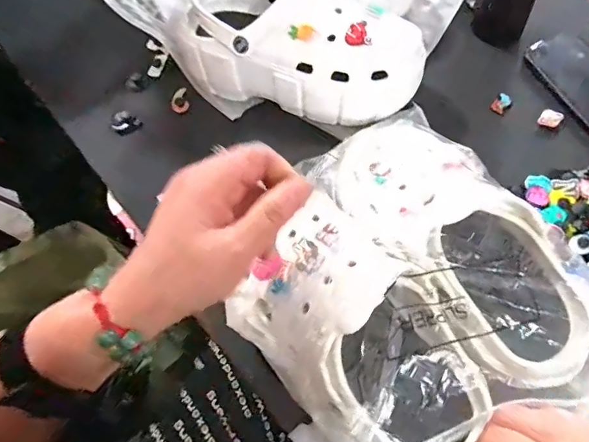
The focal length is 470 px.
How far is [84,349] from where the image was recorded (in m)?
0.29

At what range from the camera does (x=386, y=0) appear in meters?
0.52

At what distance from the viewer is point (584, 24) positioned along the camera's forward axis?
0.53m

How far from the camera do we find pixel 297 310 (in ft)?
1.13

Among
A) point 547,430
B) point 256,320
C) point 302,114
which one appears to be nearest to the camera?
point 547,430

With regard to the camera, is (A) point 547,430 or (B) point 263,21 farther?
(B) point 263,21

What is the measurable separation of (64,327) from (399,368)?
7.60 inches

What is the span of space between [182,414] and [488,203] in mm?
423

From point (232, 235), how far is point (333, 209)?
125mm

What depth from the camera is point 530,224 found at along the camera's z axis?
1.122 ft

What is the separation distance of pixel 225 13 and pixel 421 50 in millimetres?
208

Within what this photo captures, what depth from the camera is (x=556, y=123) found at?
1.526 feet

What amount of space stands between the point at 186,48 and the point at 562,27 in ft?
1.45

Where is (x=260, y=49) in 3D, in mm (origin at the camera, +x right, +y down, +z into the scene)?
(-29, -163, 459)

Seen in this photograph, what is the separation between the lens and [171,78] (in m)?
0.56

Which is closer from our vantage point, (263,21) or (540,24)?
(263,21)

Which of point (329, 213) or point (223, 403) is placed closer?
point (329, 213)

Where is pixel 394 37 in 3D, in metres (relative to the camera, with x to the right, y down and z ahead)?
(0.098, -0.178, 0.447)

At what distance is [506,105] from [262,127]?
27.3 cm

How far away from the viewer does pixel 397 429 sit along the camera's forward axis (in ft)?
0.90

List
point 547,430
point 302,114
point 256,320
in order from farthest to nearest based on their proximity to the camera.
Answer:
point 302,114
point 256,320
point 547,430

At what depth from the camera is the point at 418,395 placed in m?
0.28

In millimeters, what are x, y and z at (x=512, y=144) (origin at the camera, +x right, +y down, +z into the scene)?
(236, -83, 474)
